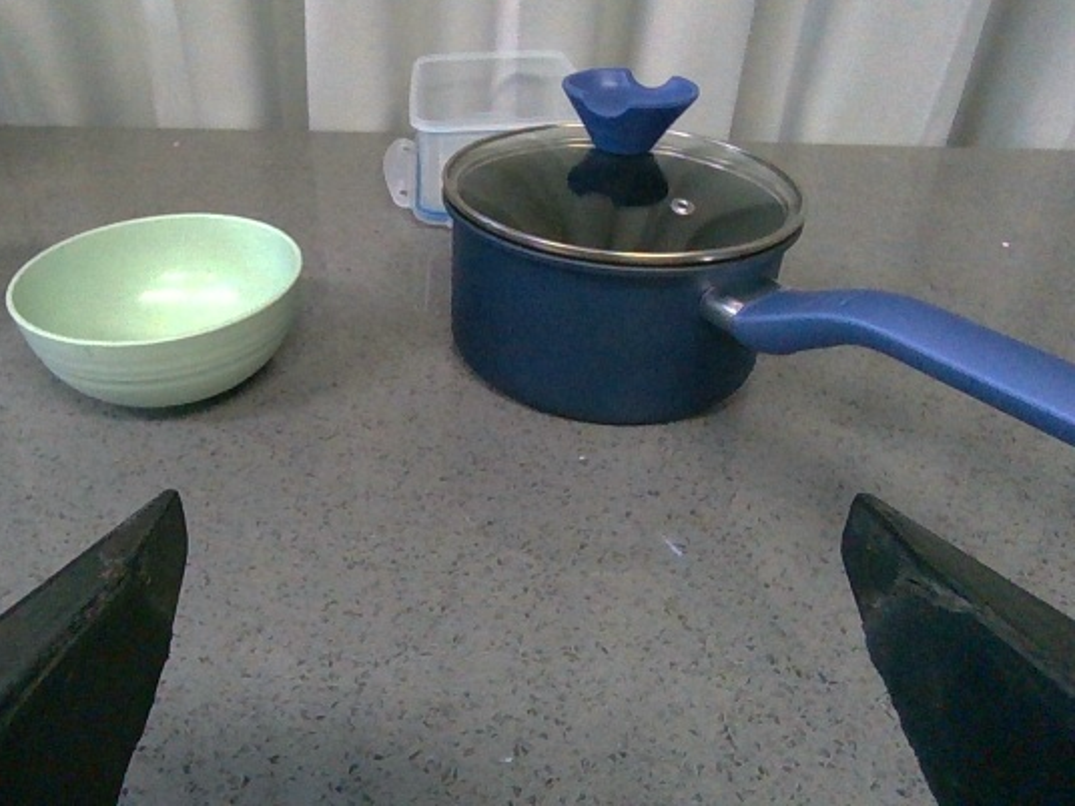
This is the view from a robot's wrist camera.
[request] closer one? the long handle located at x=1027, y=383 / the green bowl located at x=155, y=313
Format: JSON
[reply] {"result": "long handle"}
